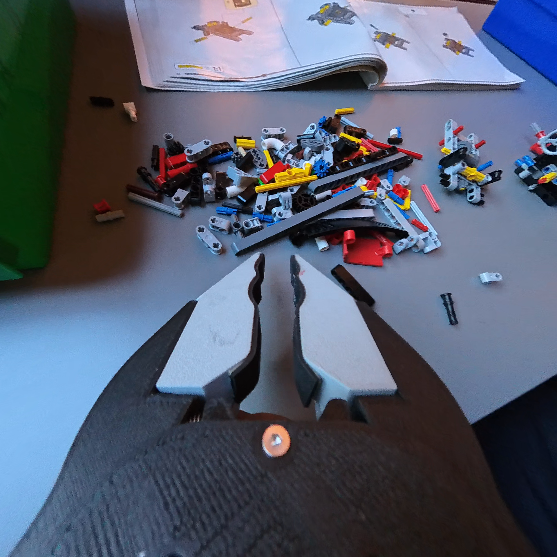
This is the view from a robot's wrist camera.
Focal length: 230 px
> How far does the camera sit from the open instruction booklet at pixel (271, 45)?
Approximately 26 centimeters.
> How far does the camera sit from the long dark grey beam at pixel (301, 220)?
Approximately 18 centimeters.
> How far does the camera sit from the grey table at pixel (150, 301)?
Approximately 15 centimeters.
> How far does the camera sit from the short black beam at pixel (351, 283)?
Approximately 17 centimeters.
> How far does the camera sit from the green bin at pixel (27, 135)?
Approximately 14 centimeters.
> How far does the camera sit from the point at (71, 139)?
Approximately 18 centimeters.
